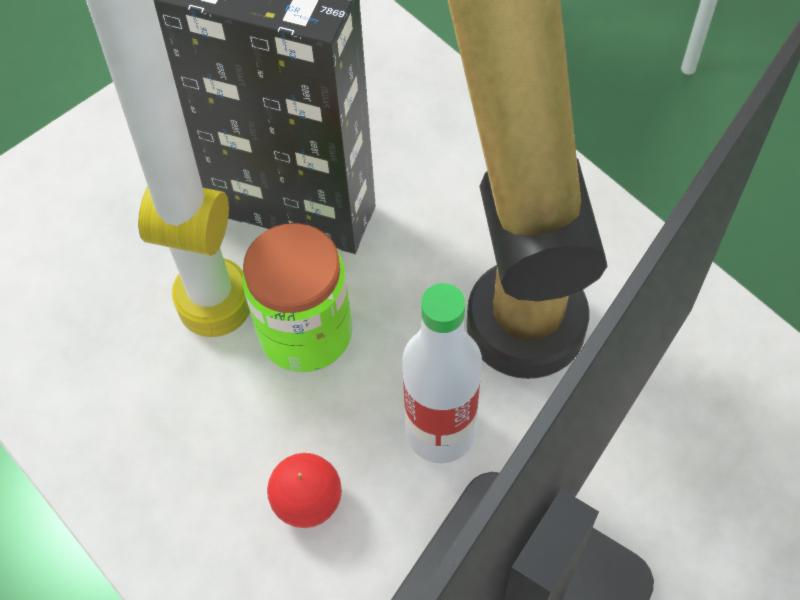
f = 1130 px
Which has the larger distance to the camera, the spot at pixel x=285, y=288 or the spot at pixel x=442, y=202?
spot at pixel x=442, y=202
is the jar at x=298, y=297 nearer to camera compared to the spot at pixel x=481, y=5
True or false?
False.
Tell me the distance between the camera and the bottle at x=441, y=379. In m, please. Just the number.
0.821
